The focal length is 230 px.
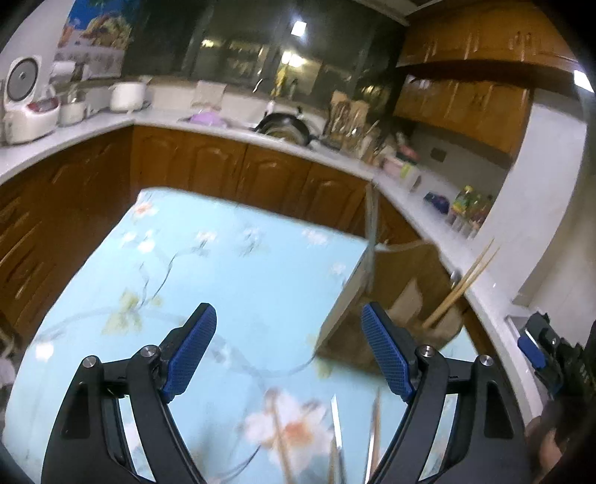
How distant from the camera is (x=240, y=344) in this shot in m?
0.262

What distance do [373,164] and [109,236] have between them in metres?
1.646

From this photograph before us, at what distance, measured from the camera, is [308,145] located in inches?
50.38

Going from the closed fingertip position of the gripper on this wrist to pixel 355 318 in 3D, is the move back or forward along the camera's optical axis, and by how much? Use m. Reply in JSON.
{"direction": "forward", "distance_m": 0.097}

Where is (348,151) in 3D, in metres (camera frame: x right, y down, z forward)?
(0.432, -0.655, 1.485)

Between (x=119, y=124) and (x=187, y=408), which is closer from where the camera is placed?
(x=187, y=408)

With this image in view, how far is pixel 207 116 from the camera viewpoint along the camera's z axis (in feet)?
3.851

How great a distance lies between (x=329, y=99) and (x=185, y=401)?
1931mm

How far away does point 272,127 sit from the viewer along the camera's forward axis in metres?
1.165

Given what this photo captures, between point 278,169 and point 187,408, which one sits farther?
point 278,169

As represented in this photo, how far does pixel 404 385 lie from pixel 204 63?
2.079 m

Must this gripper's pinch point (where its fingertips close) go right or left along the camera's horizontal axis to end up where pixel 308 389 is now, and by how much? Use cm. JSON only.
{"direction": "right", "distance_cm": 2.7}

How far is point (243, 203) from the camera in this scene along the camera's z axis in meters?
1.290

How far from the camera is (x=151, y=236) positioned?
1.181 feet

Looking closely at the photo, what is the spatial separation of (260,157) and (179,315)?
3.402ft

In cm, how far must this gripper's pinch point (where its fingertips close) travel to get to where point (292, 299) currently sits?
22.8

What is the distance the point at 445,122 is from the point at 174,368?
147.8 cm

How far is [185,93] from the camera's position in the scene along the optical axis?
1338 millimetres

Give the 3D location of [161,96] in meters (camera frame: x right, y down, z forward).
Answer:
(-0.973, -1.151, 1.317)

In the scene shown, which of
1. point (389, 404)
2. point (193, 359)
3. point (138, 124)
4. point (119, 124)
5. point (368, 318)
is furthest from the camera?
point (138, 124)

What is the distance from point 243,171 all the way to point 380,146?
3.203ft

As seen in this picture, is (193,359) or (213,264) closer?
(193,359)

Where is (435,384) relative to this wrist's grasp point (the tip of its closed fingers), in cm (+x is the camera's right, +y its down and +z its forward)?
(4.8, 1.0, -7.8)

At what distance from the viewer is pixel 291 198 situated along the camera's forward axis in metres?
1.283

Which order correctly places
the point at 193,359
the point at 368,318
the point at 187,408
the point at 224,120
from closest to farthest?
the point at 193,359 → the point at 368,318 → the point at 187,408 → the point at 224,120

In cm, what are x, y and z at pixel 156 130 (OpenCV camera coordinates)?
(-71.8, -63.1, 100.4)

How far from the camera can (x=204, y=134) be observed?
105.2cm
